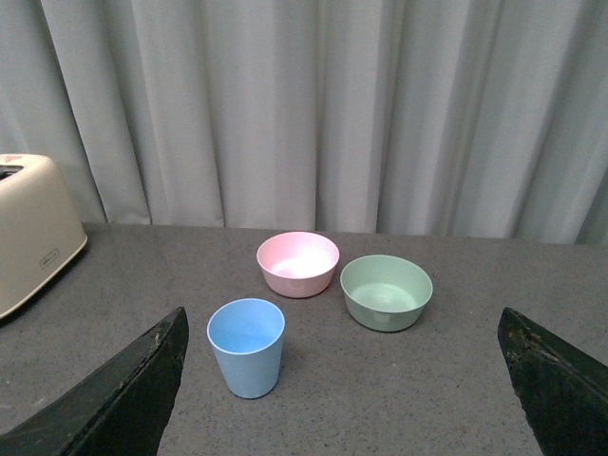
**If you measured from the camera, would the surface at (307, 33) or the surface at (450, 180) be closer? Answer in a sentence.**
Comparing the surface at (307, 33) with the surface at (450, 180), the nearer to the camera is the surface at (307, 33).

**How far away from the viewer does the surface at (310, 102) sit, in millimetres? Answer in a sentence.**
The range from the camera to the surface at (310, 102) is 586 mm.

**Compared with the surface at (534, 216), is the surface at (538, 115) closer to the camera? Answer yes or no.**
Yes

